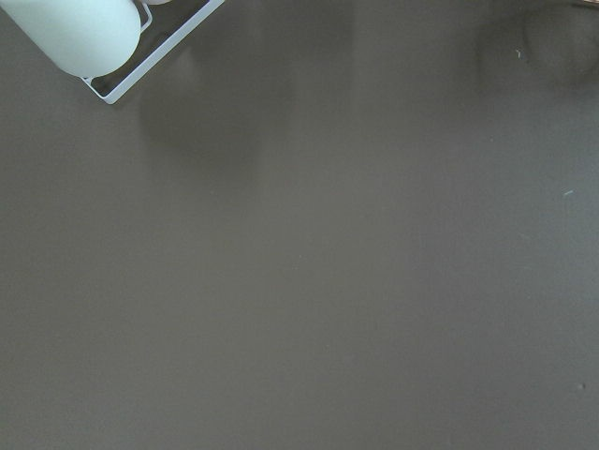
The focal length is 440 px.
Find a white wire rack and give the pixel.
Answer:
(154, 59)

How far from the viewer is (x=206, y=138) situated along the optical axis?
40.4 centimetres

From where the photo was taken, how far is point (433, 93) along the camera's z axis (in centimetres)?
40.3

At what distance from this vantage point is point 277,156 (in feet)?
1.31

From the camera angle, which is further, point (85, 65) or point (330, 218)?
point (330, 218)

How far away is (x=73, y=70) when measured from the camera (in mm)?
319

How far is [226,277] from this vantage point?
15.37 inches

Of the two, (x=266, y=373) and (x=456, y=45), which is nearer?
(x=266, y=373)

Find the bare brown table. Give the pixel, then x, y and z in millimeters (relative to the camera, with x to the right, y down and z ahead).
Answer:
[310, 282], at (9, 49, 388)

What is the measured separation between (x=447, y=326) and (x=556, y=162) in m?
0.18

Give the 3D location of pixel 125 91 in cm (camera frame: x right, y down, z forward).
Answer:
(-16.4, -12.8, 41.0)

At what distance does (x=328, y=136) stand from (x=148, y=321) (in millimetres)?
233

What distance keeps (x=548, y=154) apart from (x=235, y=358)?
0.34 m

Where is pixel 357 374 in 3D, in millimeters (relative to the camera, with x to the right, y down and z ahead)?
(50, 128, 379)

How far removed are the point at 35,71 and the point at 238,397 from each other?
359 mm

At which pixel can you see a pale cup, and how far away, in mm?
(76, 28), 285 mm

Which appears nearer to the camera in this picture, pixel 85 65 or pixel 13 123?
pixel 85 65

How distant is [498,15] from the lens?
1.342 feet

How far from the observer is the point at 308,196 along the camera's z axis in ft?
1.30

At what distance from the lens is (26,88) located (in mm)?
413
